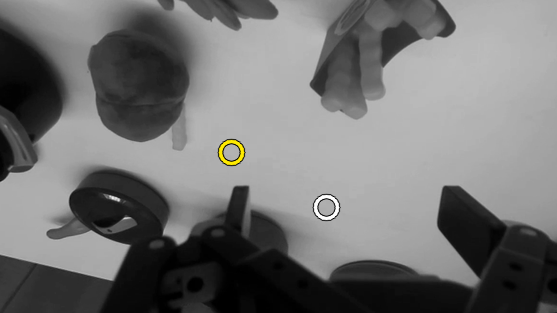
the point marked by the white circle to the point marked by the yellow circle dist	0.124 meters
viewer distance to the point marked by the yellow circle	0.345 meters
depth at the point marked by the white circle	0.388 meters
